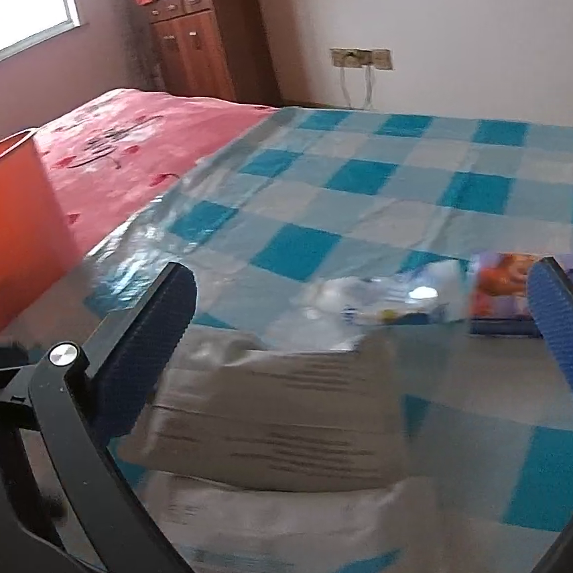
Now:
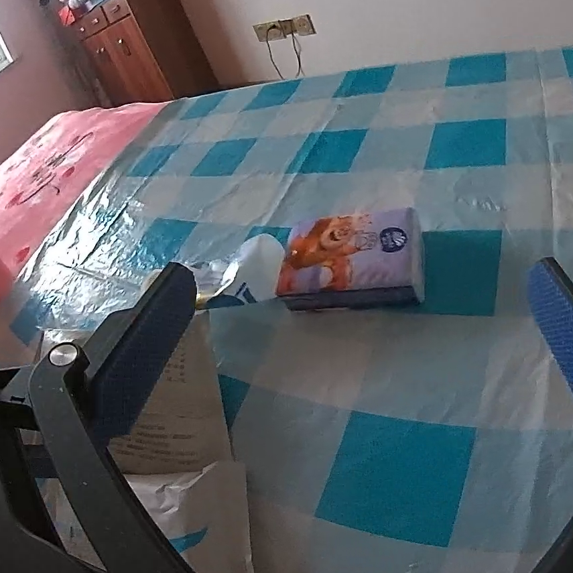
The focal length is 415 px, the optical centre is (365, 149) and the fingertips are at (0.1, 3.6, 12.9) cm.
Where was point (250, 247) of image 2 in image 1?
[446, 271]
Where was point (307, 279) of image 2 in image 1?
[503, 305]
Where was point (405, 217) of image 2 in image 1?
out of view
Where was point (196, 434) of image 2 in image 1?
[379, 450]
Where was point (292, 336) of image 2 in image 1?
[469, 358]
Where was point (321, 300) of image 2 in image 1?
[508, 326]
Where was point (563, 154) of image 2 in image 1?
out of view
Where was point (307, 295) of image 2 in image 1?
[500, 321]
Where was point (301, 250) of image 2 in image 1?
[494, 280]
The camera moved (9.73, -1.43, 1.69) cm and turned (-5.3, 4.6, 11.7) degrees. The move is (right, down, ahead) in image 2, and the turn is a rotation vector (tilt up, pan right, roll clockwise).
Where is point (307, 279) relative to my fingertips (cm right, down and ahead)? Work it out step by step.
In image 1: (503, 305)
Lens distortion: too large to triangulate
Depth by eye ≈ 19.1 cm
Right of the camera ≈ -2.8 cm
Down from the camera ≈ 6.2 cm
Offset = (right, down, depth) - fingertips = (-2.8, 6.2, 19.1) - (0.1, 3.6, 12.9) = (-2.9, 2.6, 6.2) cm
Would the fingertips close on that exact spot? no
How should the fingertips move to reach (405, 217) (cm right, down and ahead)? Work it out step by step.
In image 1: out of view, so can't triangulate
Depth by eye ≈ 20.4 cm
Right of the camera = (x - centre x) * depth / focal length = (405 - 365) * 20.4 / 415 = 2.0 cm
Down from the camera = (y - centre y) * depth / focal length = (217 - 149) * 20.4 / 415 = 3.3 cm
Offset = (right, down, depth) - fingertips = (2.0, 3.3, 20.4) - (0.1, 3.6, 12.9) = (1.9, -0.3, 7.5) cm
Would the fingertips close on that exact spot? no
